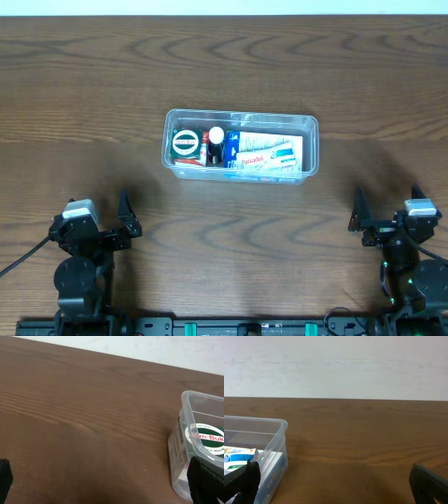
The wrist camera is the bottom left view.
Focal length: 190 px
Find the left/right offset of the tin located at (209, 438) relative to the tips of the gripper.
Right: 6in
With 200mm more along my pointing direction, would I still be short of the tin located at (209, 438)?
No
